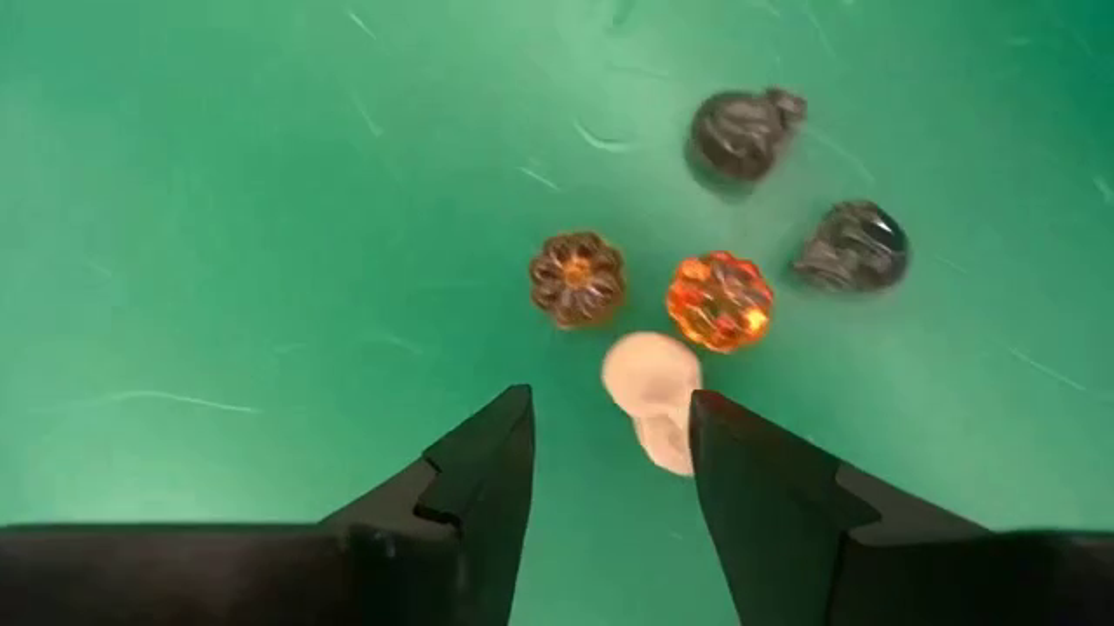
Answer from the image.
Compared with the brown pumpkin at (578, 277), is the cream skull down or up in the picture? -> Down.
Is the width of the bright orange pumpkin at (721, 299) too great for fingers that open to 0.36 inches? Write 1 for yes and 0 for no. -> 1
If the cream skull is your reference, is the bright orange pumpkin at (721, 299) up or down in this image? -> Up.
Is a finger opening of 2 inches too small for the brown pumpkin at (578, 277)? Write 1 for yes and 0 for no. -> 0
